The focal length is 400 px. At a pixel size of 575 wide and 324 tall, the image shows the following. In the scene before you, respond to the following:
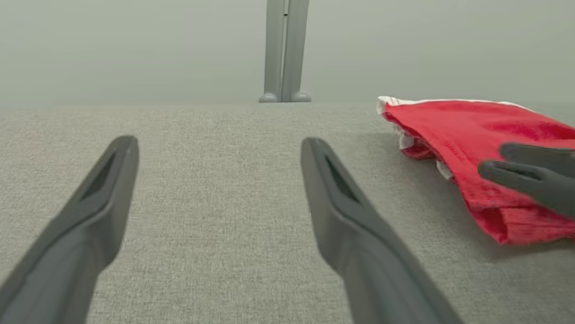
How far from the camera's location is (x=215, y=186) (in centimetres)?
32.0

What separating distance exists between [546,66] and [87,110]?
0.882 m

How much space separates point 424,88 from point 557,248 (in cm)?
60.4

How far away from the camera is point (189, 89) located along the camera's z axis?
771 millimetres

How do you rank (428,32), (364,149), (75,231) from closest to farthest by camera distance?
(75,231) → (364,149) → (428,32)

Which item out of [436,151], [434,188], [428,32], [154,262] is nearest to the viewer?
[154,262]

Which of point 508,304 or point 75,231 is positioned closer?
point 75,231

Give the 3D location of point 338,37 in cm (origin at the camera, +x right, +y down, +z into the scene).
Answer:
(9.7, -23.8, 76.7)

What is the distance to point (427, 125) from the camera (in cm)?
32.9

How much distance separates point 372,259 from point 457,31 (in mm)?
826

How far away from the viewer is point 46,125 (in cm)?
39.6

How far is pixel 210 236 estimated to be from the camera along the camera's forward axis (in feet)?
0.904

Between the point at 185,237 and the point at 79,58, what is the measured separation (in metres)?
0.591

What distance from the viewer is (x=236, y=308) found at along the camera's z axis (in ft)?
0.772

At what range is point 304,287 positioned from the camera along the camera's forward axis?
252mm

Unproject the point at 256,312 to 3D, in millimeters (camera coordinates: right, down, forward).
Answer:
(-18, 86, 234)

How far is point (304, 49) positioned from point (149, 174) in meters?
0.521

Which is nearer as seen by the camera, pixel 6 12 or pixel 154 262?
pixel 154 262

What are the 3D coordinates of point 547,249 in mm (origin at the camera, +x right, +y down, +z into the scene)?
(170, 57, 299)

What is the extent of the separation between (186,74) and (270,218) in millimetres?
537

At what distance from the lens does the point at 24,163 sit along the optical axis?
0.331 m

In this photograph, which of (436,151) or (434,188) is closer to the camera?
(436,151)

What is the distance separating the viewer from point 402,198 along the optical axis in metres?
0.327
